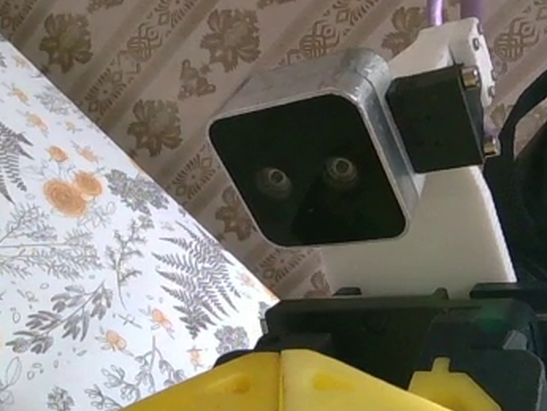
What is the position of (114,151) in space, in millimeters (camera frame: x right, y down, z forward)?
(-166, -57, 644)

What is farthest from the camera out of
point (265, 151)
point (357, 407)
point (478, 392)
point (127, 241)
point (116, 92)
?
point (116, 92)

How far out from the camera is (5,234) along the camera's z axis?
1.489 ft

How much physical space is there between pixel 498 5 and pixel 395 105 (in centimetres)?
52.2

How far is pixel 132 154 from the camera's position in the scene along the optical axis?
72.0 cm

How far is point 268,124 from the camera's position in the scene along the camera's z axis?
140mm

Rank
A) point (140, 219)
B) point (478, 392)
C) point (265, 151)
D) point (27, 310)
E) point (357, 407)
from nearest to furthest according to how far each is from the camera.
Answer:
point (357, 407) < point (478, 392) < point (265, 151) < point (27, 310) < point (140, 219)

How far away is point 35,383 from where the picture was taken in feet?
1.274

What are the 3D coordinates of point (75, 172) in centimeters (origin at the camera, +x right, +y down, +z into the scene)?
(-18.3, -3.1, 56.9)

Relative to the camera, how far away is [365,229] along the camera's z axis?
0.494ft

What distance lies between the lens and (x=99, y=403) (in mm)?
413

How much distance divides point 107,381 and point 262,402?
382 mm

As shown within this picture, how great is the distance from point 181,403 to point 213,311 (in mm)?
505

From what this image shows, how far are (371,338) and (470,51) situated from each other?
0.075 metres

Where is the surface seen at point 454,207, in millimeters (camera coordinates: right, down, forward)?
(45, 0, 155)

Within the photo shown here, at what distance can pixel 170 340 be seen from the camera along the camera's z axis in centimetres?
50.5

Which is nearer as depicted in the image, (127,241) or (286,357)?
(286,357)

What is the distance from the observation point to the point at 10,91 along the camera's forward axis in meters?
0.584

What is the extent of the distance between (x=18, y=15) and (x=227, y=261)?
14.71 inches

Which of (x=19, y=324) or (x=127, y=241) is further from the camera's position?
(x=127, y=241)

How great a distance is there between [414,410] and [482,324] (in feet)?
0.220

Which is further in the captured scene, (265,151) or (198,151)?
(198,151)

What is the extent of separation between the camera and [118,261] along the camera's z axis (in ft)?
1.724
